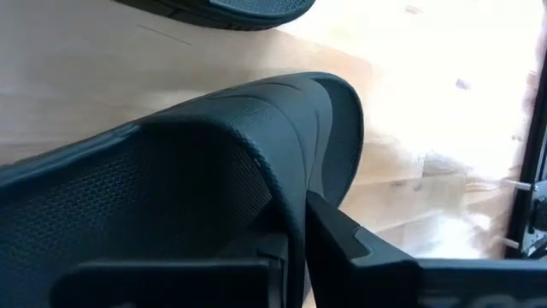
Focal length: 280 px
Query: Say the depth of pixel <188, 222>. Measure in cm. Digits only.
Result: 11.8
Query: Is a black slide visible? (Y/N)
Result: Y
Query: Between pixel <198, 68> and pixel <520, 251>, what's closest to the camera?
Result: pixel <198, 68>
